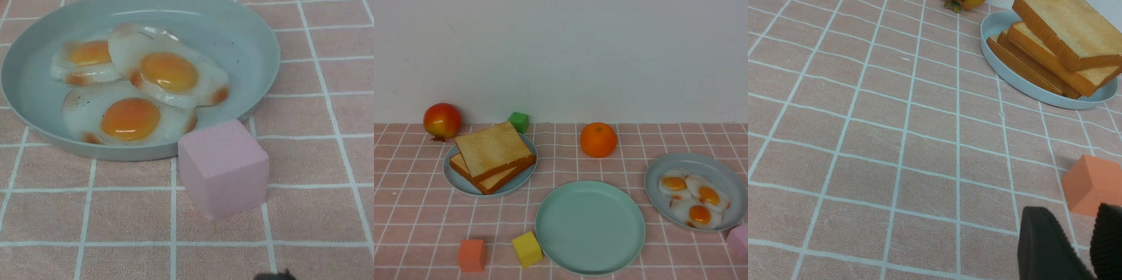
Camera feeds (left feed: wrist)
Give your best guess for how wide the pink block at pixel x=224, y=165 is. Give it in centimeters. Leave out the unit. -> 4.8
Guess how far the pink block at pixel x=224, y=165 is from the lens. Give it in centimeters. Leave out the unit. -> 27.6
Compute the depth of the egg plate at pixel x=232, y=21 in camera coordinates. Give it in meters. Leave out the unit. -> 0.418
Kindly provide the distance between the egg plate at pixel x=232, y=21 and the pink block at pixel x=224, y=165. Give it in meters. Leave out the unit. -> 0.184
